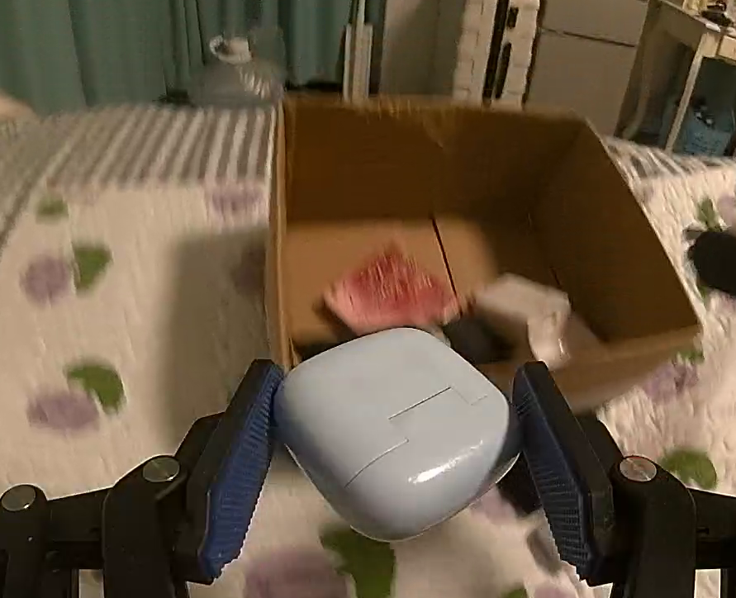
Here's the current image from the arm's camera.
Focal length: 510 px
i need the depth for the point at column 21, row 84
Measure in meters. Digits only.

0.975

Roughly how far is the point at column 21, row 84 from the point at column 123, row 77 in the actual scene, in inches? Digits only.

22.9

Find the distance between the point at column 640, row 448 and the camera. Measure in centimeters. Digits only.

29.9

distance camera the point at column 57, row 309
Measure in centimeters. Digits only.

30.1

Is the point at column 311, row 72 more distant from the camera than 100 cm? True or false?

true

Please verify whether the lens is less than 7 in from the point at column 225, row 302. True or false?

false

